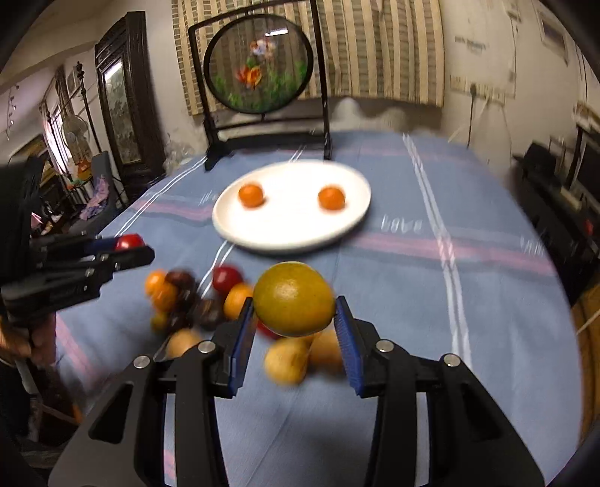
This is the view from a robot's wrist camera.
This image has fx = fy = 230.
**What's the range from the camera to the surface at column 320, row 72?**
17.3 inches

**the camera and the surface at column 348, row 300 less than 4 inches apart?**
No

**Which has more distance from the camera: the surface at column 358, row 312 or the surface at column 465, row 201?**
The surface at column 465, row 201

**How far is the surface at column 123, row 178 away from the surface at column 431, row 234?**
85.9 inches

**ok so the surface at column 249, row 305 and the surface at column 123, row 178, which one is further away from the camera in this shot**
The surface at column 123, row 178

**Compute the depth of the surface at column 431, row 234 in camera coordinates.**
11.4 inches

